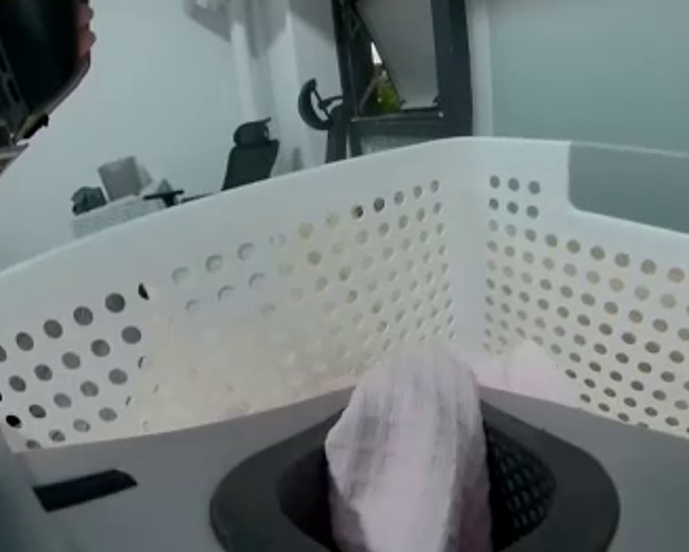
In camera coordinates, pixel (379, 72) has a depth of 168.3 centimeters.
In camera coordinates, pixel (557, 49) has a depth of 62.8 centimeters.
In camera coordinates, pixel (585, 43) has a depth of 54.6 centimeters.
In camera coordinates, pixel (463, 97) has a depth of 96.2 centimeters.
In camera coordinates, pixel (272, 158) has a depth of 183.6 centimeters.
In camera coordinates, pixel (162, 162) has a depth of 237.8 centimeters.
